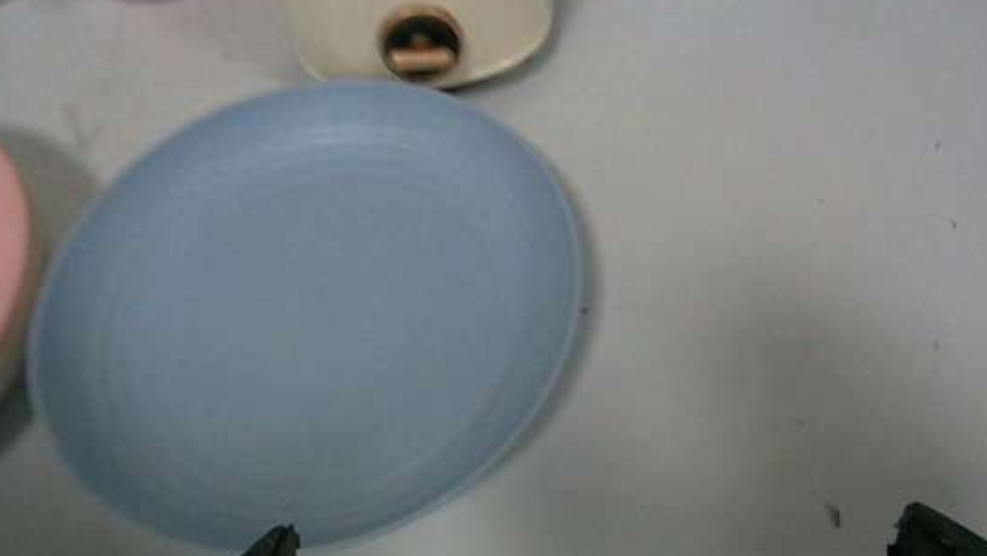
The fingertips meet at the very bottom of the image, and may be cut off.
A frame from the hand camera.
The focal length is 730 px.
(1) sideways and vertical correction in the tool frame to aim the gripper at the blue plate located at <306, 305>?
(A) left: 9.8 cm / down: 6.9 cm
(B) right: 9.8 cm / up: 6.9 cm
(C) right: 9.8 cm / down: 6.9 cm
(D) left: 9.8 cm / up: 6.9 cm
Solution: A
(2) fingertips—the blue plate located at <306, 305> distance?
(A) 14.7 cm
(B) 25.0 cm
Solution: B
